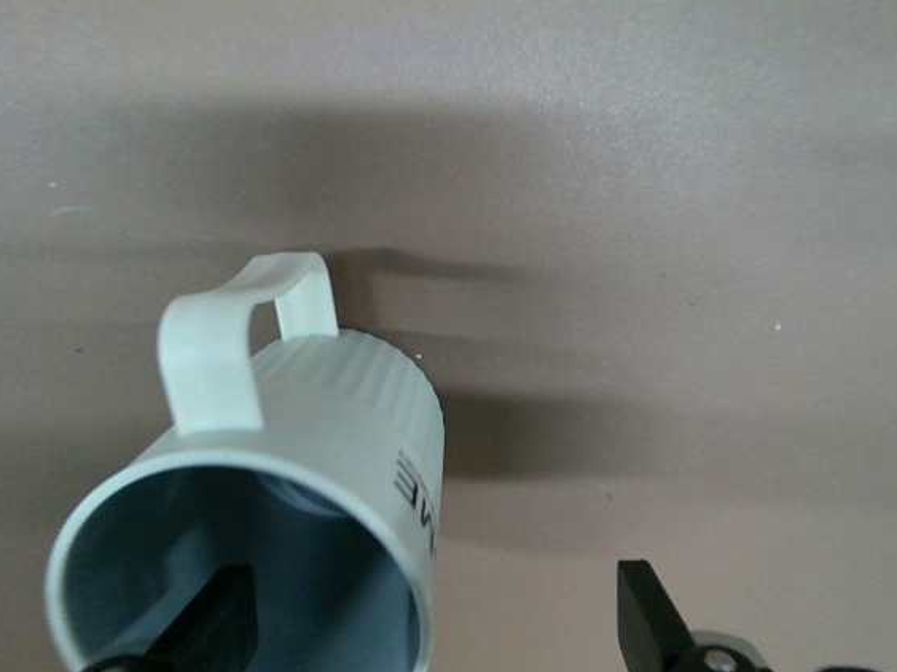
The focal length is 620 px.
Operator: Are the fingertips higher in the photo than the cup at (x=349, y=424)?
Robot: No.
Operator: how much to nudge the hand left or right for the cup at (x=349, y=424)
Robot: 0.020 m to the left, more or less.
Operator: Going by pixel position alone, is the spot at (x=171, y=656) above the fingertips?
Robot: No.
